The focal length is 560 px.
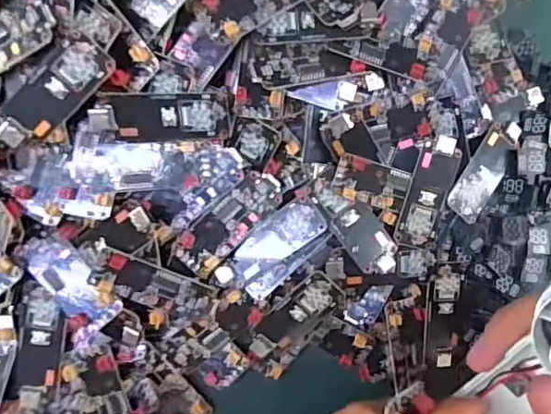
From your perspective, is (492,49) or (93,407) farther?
(93,407)

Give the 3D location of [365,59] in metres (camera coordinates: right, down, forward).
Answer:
(0.039, -0.062, 0.236)

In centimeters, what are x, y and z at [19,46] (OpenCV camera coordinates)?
(-8.9, -5.8, 23.5)

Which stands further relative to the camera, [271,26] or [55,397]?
[55,397]

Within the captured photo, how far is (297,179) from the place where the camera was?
0.846ft

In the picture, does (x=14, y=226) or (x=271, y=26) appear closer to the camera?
(x=271, y=26)

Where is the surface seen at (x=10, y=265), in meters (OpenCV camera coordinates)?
(-0.102, 0.024, 0.261)

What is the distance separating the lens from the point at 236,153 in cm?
25.0

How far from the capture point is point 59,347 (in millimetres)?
263

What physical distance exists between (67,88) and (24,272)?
0.08 metres

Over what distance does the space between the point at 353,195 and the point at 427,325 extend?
0.245 ft

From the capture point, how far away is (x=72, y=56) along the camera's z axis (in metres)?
0.23

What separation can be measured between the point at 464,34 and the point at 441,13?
1.4cm

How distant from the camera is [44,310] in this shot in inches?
10.42

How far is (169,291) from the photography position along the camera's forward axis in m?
0.26

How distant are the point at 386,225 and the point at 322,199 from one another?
3.1 cm

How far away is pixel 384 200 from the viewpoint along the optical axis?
0.812 ft

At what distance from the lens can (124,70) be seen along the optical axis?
0.24m

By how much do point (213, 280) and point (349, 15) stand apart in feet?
0.41

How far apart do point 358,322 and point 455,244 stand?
0.06m

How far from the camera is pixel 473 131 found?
245 millimetres
